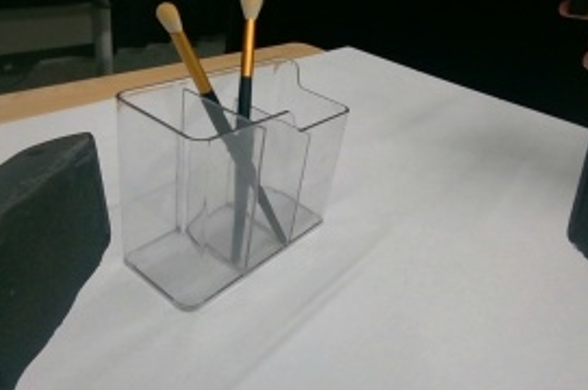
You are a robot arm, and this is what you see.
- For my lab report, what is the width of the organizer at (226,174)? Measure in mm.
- About 129 millimeters
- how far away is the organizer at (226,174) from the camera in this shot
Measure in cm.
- About 22.0 centimeters
